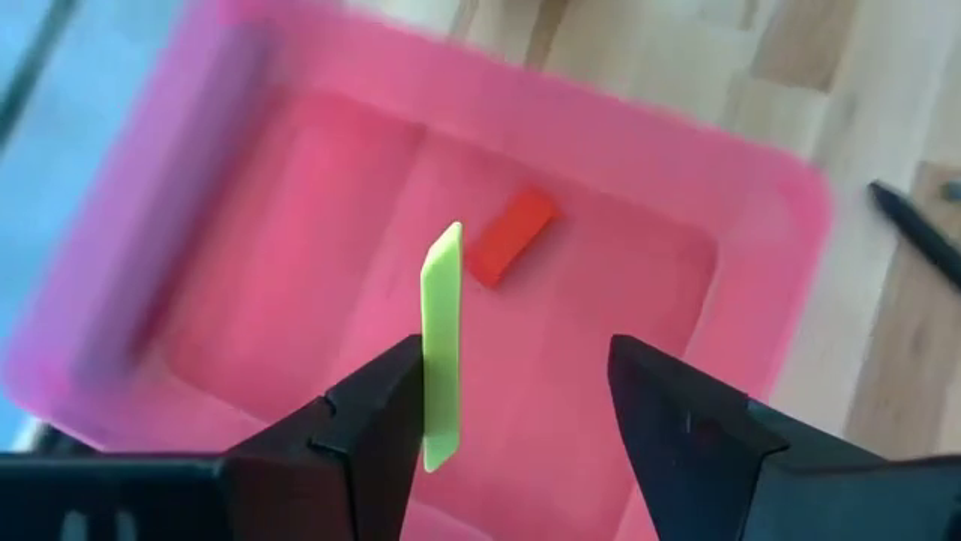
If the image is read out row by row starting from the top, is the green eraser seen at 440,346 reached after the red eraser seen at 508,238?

Yes

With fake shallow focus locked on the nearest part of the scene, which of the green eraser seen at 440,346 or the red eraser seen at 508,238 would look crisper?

The green eraser

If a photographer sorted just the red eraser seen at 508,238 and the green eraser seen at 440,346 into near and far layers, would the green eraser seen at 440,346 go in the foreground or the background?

The foreground

